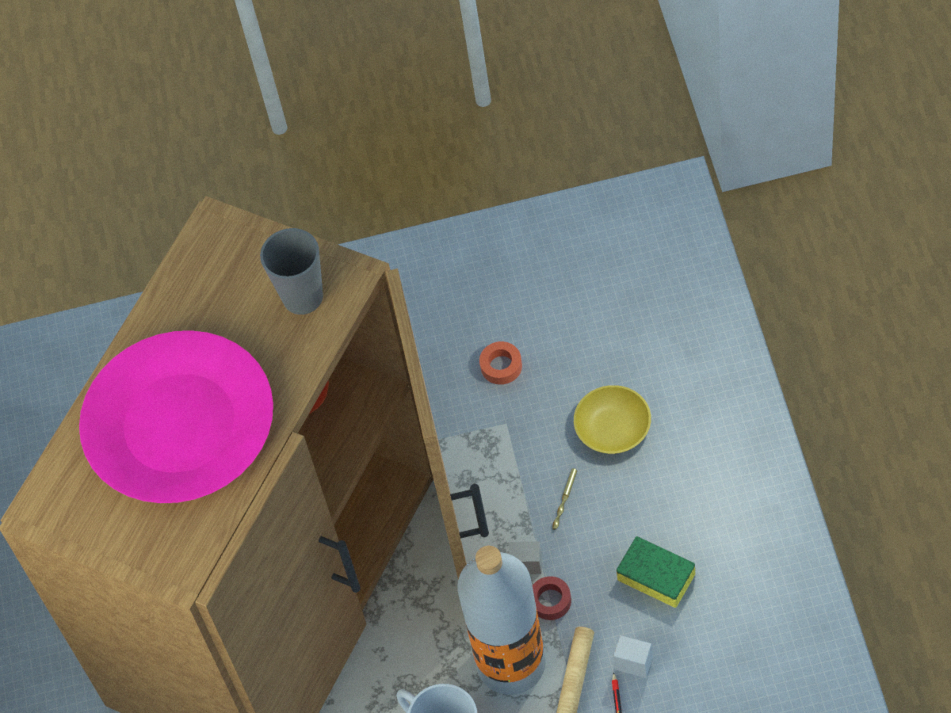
The camera sees the point at column 100, row 690 at a depth of 3.1 meters.
Of the point at column 561, row 66 and the bottle at pixel column 502, row 621, the one nearer the lens is the bottle at pixel column 502, row 621.
The plate at pixel column 176, row 417 has a depth from the camera of 2.8 meters.
